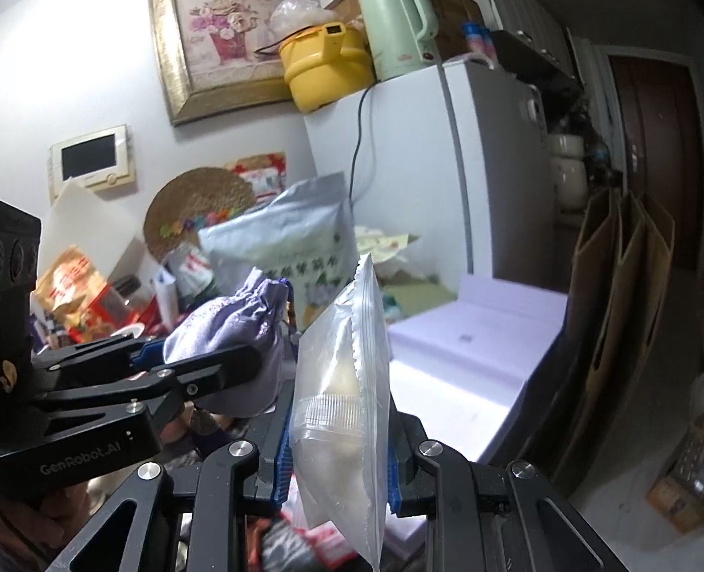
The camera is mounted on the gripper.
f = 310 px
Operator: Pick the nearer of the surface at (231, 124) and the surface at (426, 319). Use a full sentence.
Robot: Of the surface at (231, 124) and the surface at (426, 319), the one in front from the camera's view is the surface at (426, 319).
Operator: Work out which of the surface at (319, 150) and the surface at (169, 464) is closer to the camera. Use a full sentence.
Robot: Looking at the surface at (319, 150) and the surface at (169, 464), what sits nearer the lens is the surface at (169, 464).
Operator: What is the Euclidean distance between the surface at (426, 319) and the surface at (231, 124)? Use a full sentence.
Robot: A string stretched from the surface at (426, 319) to the surface at (231, 124) would measure 27.6 inches.
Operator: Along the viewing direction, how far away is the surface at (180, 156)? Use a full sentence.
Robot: From the lens, the surface at (180, 156) is about 25.8 inches away.
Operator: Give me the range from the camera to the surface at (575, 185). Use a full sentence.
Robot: In this image, the depth of the surface at (575, 185) is roughly 35.1 inches.
